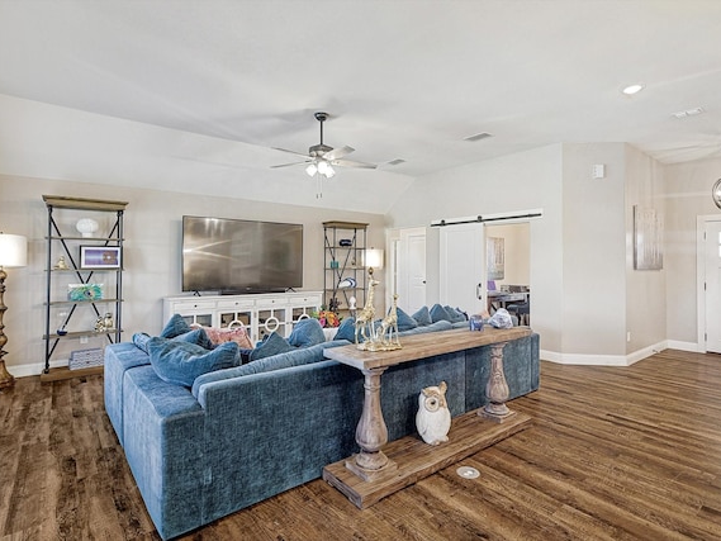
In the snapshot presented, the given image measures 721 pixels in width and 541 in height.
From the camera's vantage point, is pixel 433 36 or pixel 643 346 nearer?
pixel 433 36

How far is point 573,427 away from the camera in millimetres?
3223

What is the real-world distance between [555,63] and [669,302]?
499 cm

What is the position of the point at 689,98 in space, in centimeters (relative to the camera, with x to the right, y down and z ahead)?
(320, -167, 382)

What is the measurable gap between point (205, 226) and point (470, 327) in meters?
4.34

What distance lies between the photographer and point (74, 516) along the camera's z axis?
217 cm

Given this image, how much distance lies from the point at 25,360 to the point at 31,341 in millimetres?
227

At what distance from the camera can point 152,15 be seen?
2.65 metres

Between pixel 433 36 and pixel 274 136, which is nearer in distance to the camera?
pixel 433 36

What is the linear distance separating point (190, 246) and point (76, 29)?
11.1 feet

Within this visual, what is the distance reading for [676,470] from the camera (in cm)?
252

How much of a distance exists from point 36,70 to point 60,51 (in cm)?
53

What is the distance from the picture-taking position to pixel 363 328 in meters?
2.63

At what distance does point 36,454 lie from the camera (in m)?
2.89

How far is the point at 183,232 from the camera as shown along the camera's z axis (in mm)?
5874

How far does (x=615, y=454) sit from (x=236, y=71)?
13.5ft

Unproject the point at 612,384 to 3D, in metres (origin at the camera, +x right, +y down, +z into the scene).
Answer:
(2.77, 1.25, 4.35)

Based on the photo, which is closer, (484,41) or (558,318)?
(484,41)

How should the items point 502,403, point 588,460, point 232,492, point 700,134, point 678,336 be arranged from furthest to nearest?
point 678,336
point 700,134
point 502,403
point 588,460
point 232,492

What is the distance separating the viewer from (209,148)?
535 centimetres

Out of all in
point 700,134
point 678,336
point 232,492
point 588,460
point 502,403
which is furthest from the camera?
point 678,336

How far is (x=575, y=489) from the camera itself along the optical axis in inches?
91.9

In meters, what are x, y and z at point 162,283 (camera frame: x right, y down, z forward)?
(-2.82, 0.18, 5.88)
